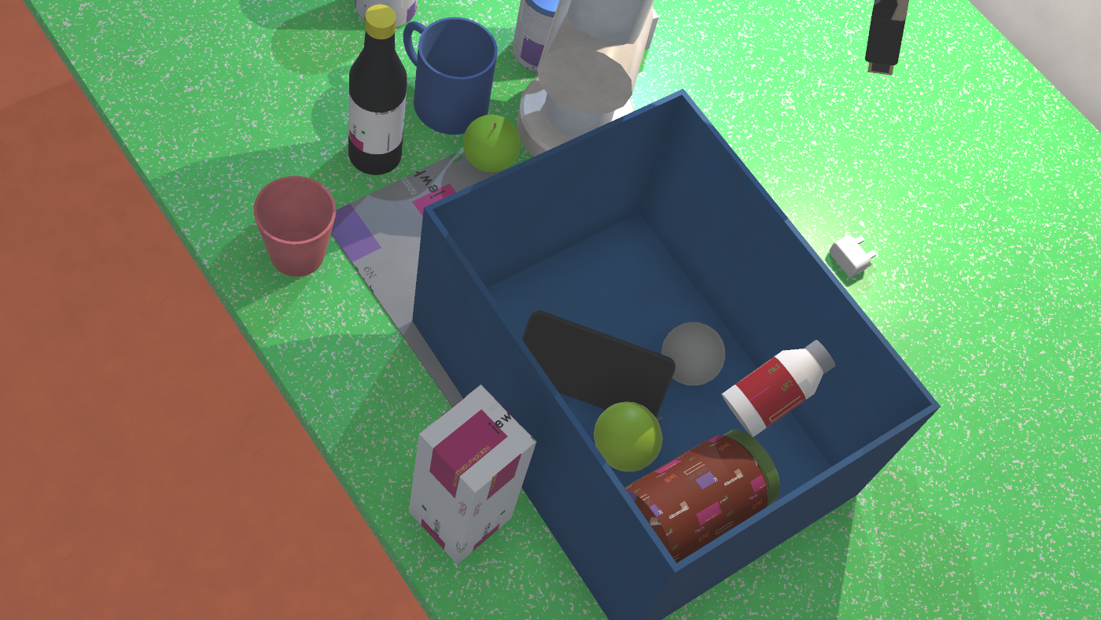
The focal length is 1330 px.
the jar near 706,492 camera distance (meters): 1.19
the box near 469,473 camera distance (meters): 1.12
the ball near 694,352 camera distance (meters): 1.36
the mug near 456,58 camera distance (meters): 1.54
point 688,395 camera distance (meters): 1.40
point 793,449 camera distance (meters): 1.39
